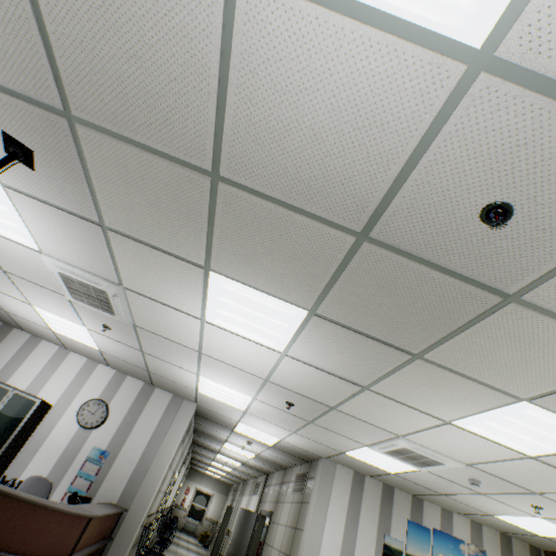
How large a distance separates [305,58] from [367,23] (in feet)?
0.87

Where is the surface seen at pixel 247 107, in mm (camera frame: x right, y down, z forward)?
(-155, -856, 1666)

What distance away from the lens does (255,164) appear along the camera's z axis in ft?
6.24

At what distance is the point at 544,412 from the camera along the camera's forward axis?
2896 millimetres

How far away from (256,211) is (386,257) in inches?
35.4

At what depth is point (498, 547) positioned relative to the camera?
6658mm

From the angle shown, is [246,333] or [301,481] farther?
[301,481]

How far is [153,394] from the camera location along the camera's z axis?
6751 millimetres

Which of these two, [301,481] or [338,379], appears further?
[301,481]

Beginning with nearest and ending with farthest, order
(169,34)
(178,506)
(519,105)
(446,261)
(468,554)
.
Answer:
(519,105) < (169,34) < (446,261) < (468,554) < (178,506)

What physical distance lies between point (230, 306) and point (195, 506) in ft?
74.7

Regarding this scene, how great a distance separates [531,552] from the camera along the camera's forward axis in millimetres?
6746

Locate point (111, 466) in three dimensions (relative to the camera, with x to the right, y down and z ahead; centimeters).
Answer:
(-312, 354, 588)

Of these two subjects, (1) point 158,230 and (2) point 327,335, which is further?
(2) point 327,335

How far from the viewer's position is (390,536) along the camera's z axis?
20.6 ft

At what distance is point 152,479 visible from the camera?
19.3ft

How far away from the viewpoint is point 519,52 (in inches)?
47.8

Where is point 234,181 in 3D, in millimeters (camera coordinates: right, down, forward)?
(-277, -603, 2058)

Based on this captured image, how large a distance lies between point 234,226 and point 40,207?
199 centimetres

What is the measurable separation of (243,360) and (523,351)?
2896 millimetres

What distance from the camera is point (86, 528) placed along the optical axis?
3.60 meters

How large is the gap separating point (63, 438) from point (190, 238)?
19.1 ft

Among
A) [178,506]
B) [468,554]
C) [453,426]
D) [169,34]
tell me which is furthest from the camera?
[178,506]
